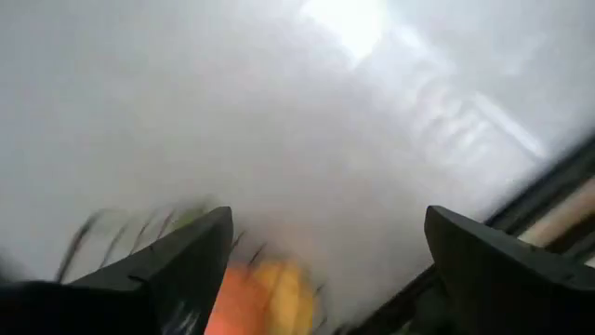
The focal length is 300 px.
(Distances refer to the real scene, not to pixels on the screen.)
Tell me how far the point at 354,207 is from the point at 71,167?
0.329 m

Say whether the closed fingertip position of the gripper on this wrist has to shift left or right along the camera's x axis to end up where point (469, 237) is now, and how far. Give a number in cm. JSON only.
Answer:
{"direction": "right", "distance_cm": 3.5}

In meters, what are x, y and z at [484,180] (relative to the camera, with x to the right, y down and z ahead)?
(0.166, 0.010, 0.270)

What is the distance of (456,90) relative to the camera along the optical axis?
0.258m

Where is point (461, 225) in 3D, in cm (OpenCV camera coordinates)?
(4.6, 1.6, 8.7)

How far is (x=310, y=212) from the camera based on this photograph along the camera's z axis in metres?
0.308

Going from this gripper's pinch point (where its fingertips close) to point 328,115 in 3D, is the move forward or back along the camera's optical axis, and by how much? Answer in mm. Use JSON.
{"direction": "forward", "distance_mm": 174}

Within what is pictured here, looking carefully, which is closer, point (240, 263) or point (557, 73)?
point (557, 73)

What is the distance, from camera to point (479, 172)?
0.270m

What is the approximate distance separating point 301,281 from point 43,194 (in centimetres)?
33.4

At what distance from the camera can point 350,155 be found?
0.288 m

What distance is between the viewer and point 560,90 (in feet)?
0.801

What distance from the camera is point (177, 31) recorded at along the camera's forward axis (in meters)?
0.291

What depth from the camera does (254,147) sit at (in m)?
0.303

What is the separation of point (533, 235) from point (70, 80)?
0.482 metres

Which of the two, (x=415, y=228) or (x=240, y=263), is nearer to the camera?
(x=415, y=228)

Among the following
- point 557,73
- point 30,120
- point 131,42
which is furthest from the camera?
point 30,120

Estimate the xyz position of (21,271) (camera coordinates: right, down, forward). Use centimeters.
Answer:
(-37.9, 13.8, 40.6)

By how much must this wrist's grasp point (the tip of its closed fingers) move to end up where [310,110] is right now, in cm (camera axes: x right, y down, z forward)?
(-0.1, -7.4, 17.6)

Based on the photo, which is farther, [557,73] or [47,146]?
[47,146]

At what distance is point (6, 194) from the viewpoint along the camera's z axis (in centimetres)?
37.8

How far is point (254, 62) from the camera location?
0.284 meters

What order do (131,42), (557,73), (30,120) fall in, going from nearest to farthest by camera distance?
1. (557,73)
2. (131,42)
3. (30,120)

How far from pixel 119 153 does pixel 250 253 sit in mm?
184

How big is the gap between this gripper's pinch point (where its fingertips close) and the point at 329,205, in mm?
195

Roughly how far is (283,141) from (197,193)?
0.369 ft
